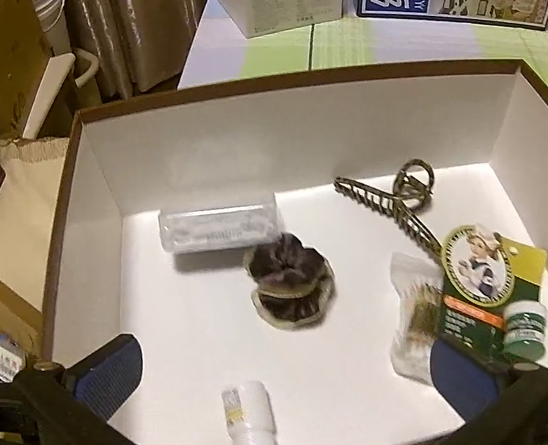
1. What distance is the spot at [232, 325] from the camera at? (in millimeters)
approx. 329 mm
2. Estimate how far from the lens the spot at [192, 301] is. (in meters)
approx. 0.343 m
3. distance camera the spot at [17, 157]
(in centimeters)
approx. 87.6 cm
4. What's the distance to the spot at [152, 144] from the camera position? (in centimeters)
approx. 33.9 cm
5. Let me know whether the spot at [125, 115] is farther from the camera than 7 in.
yes
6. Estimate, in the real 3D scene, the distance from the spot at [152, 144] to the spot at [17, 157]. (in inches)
approx. 27.6 in
